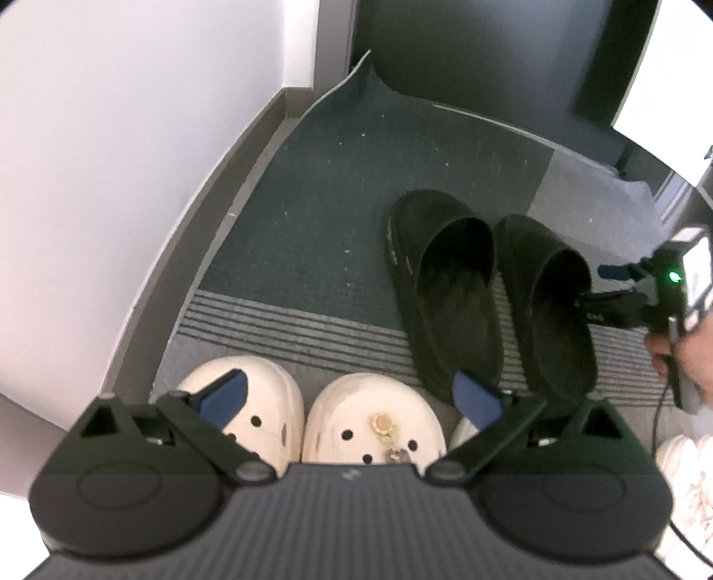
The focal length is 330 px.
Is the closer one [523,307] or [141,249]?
[141,249]

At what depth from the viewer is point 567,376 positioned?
0.316 metres

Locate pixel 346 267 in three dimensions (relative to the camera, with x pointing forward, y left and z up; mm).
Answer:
(388, 12, 37)

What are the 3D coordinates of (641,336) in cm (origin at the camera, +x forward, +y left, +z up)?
(38.8, -46.0, -6.1)

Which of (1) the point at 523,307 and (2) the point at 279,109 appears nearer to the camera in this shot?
(1) the point at 523,307

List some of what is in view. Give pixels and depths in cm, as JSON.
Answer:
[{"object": "doormat", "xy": [308, 214], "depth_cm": 43.2}]

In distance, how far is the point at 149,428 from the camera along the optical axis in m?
0.078

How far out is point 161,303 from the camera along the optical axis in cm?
29.6

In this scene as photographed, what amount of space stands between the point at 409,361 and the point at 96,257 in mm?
305

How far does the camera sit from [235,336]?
1.061ft

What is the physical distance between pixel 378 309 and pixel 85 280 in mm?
288

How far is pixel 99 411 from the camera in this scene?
0.226ft

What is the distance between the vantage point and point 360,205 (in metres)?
0.452

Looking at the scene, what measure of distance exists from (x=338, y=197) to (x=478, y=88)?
22.11 inches

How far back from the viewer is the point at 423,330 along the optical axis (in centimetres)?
32.7

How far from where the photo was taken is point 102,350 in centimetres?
22.1

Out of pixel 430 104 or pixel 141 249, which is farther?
pixel 430 104

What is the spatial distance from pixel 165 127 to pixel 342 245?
0.820 feet
